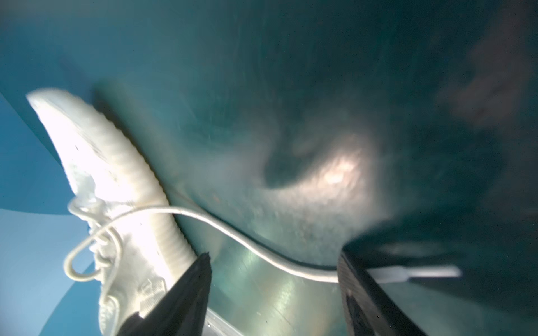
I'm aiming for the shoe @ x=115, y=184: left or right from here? left
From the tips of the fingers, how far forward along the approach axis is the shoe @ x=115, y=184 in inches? 2.6
